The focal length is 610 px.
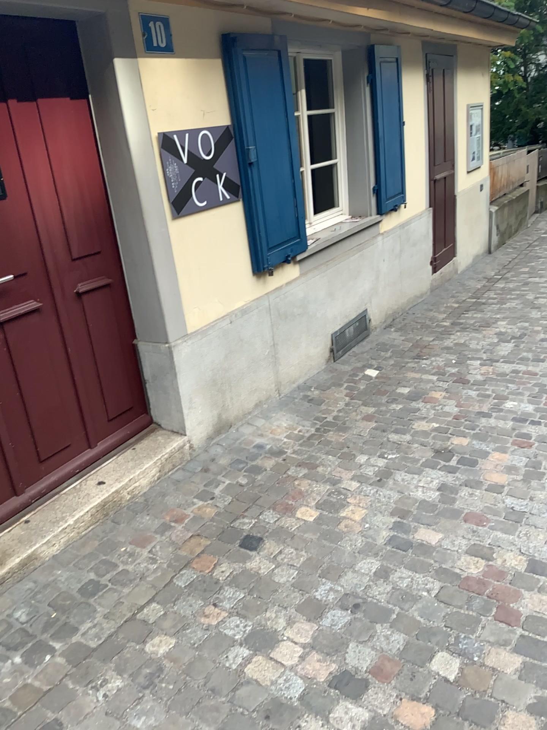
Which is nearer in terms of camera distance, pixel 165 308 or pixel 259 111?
pixel 165 308

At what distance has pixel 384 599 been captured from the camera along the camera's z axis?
2.13 meters

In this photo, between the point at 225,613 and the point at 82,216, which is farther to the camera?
the point at 82,216

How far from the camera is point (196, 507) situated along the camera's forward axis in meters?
2.78

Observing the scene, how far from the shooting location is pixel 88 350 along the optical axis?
2.87 meters

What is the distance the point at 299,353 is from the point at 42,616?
2.43m

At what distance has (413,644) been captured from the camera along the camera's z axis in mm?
1926

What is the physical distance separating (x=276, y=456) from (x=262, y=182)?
158cm

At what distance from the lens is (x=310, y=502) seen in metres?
2.79

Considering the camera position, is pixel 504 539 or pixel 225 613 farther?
pixel 504 539

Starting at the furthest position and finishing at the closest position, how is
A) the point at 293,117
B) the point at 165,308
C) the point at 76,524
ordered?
1. the point at 293,117
2. the point at 165,308
3. the point at 76,524

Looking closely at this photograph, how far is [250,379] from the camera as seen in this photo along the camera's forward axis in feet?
12.1

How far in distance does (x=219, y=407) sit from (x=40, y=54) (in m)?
1.92

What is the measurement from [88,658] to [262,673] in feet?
1.88

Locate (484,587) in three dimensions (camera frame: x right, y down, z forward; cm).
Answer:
(75, 82, 215)

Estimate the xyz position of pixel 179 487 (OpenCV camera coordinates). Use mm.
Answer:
(-448, 630, 2936)

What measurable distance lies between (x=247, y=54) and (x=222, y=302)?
4.42ft

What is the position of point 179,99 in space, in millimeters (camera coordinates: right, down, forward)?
(-447, -1239, 2932)

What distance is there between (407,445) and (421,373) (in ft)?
3.78

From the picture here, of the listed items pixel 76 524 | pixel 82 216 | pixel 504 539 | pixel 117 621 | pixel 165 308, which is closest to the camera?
pixel 117 621

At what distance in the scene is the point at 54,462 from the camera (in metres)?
2.76

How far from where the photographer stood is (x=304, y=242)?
4.15 m

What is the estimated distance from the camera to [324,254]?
14.6 feet
